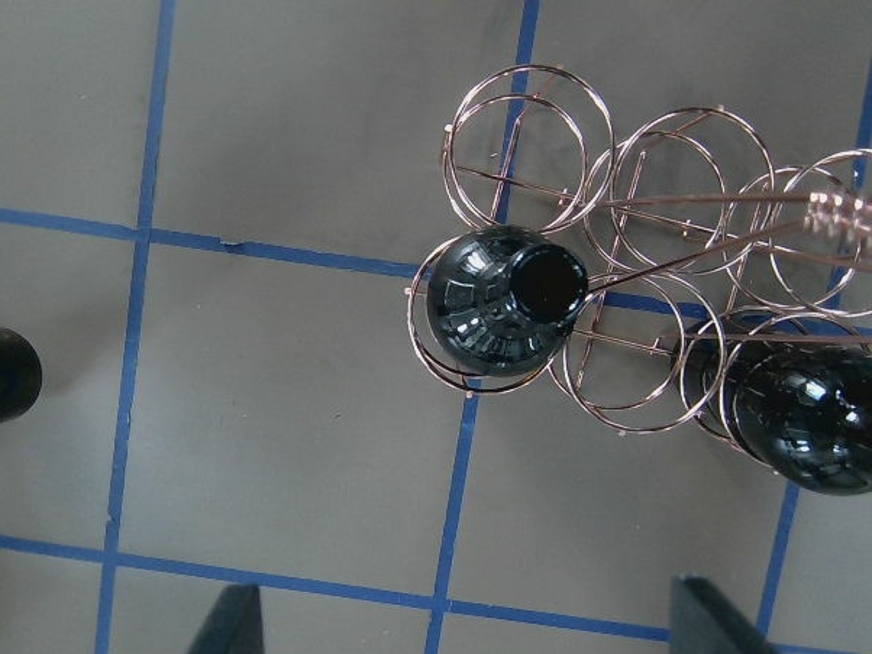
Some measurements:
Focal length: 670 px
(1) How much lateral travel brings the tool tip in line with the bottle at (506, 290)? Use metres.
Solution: right: 0.019 metres
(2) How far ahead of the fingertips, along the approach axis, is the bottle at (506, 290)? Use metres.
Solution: 0.064 metres
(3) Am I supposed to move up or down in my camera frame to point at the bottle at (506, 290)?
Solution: up
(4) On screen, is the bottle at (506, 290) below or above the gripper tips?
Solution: above
